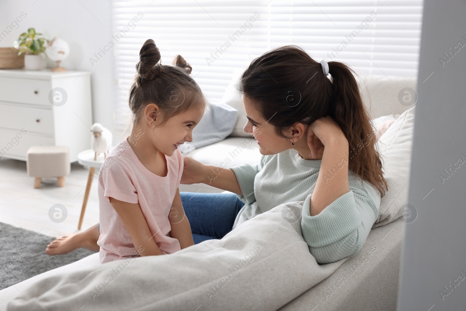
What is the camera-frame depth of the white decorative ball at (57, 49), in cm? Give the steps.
Edge pixels: (45, 50), (69, 50)
Actual size across the view ~ 21.7 cm
Size in the image = 69 - 45 = 24 px
Focal length ~ 380 px
Depth = focal length * actual size / size in the image = 380 * 21.7 / 24 = 343.6 cm
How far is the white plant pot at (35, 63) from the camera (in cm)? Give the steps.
Edge pixels: (24, 62), (46, 62)
Actual size across the view ~ 19.4 cm
Size in the image = 46 - 24 = 22 px
Depth = focal length * actual size / size in the image = 380 * 19.4 / 22 = 335.1 cm
